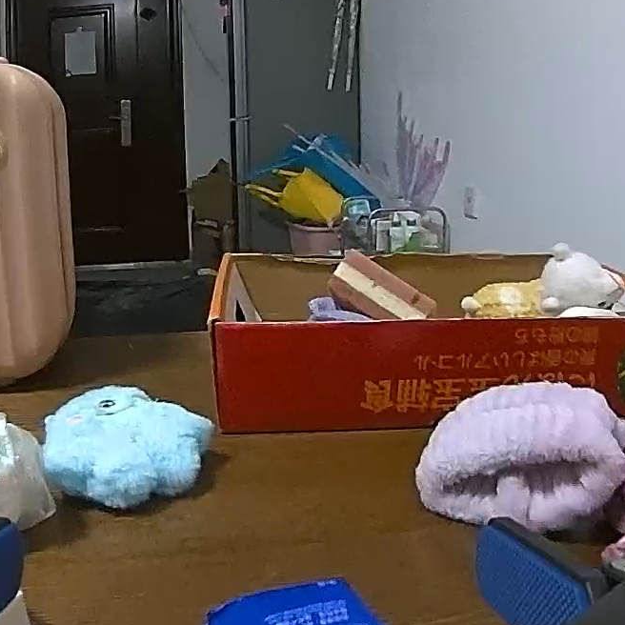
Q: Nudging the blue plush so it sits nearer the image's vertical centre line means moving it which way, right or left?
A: right
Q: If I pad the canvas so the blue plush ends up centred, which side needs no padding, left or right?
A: right
